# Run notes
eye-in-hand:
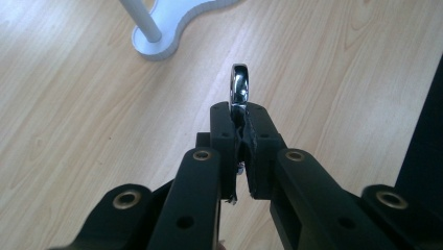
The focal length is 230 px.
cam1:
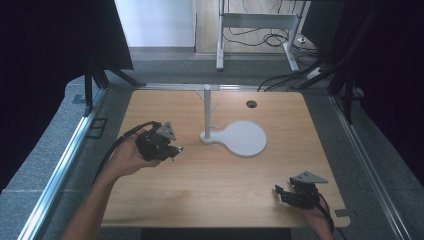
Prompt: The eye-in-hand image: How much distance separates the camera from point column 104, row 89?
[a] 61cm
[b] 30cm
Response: [b] 30cm

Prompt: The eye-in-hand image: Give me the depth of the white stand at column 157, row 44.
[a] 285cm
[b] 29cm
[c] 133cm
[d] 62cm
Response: [b] 29cm

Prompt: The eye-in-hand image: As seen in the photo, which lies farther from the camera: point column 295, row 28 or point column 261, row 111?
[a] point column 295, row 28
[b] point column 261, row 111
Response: [a] point column 295, row 28

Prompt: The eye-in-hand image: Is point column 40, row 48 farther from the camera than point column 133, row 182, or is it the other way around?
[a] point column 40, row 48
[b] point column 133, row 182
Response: [a] point column 40, row 48

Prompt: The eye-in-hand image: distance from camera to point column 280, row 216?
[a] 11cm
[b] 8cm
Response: [b] 8cm

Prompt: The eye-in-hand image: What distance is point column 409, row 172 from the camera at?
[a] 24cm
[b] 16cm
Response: [a] 24cm

